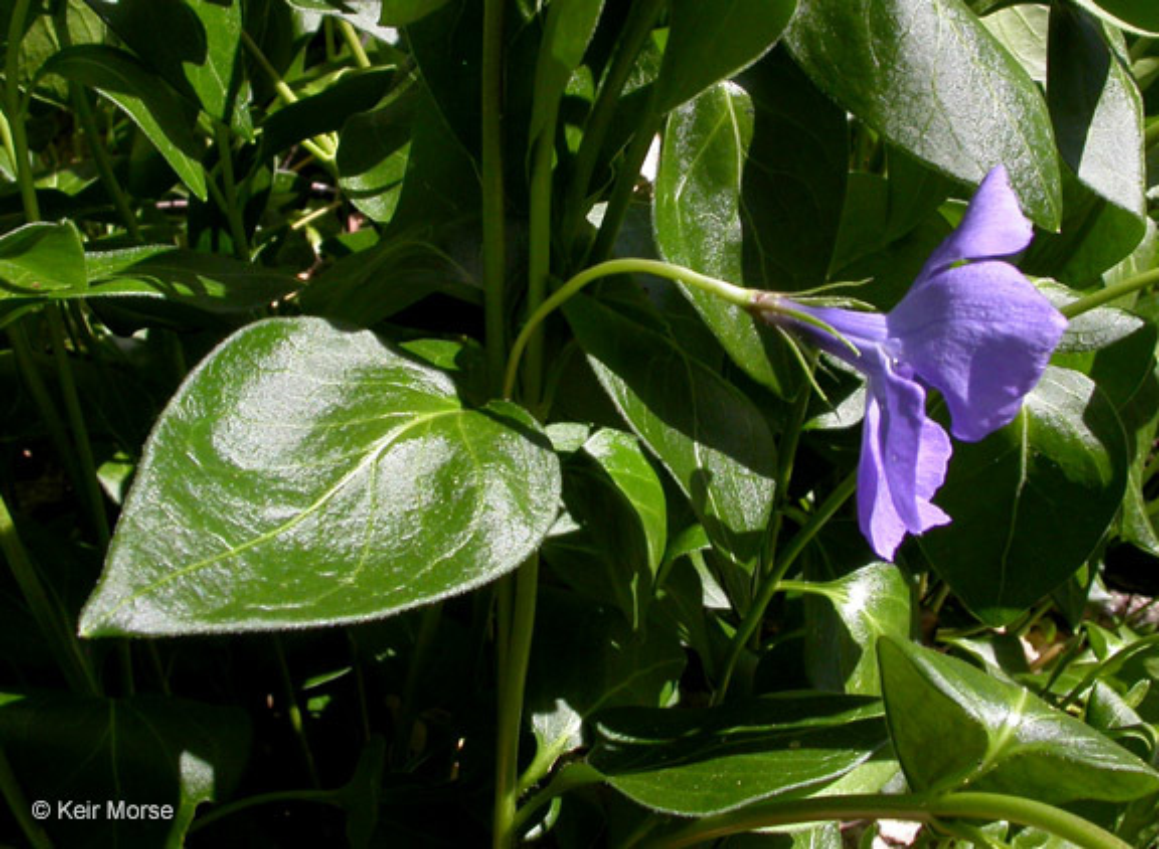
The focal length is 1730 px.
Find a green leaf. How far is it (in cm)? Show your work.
Position in the image: (318, 491)
Edge pixels: (117, 532), (548, 447)
Size in pixels = sqrt((548 - 117)^2 + (532 - 447)^2) = 439 px
Physical size ≈ 4.5 cm
Depth = focal length * physical size / size in pixels = 1730 * 4.5 / 439 = 17.7 cm
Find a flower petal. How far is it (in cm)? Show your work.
Position in the image: (898, 461)
Edge pixels: (878, 351), (892, 558)
Size in pixels = sqrt((892 - 878)^2 + (558 - 351)^2) = 207 px
Physical size ≈ 2.1 cm
Depth = focal length * physical size / size in pixels = 1730 * 2.1 / 207 = 17.6 cm
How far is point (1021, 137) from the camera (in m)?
0.196
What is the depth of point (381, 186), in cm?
25.4
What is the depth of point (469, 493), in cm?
18.3
